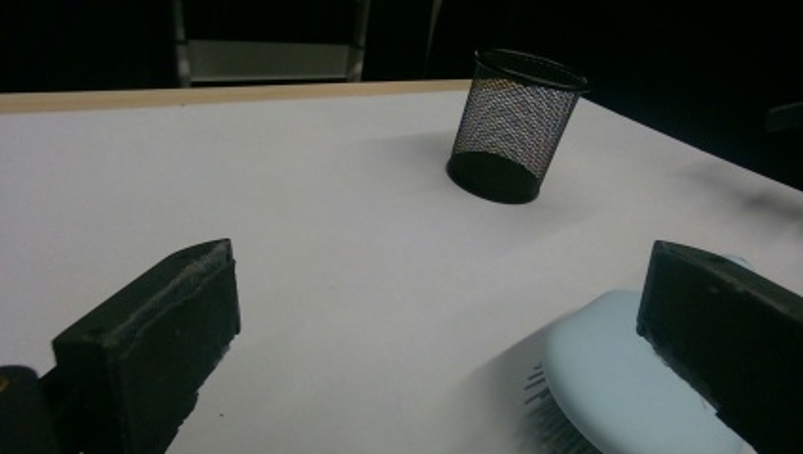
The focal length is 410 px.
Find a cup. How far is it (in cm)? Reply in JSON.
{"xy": [517, 125], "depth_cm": 29.7}
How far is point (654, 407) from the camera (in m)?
0.142
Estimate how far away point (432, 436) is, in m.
0.166
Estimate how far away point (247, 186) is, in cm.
28.2
